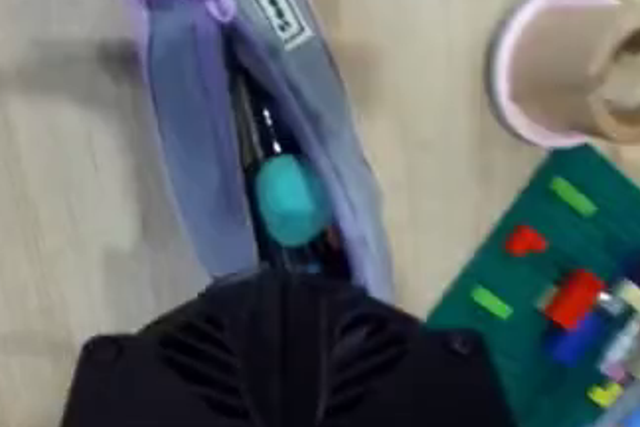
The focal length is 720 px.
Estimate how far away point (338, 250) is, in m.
0.350
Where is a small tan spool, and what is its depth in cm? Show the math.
Location: (573, 42)
Edges: (602, 6), (602, 137)
Size in pixels = 137 - 6 = 131 px
True size ~ 5.7 cm
Depth = focal length * true size / size in pixels = 720 * 5.7 / 131 = 31.3 cm
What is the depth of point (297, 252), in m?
0.337
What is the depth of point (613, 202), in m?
0.402
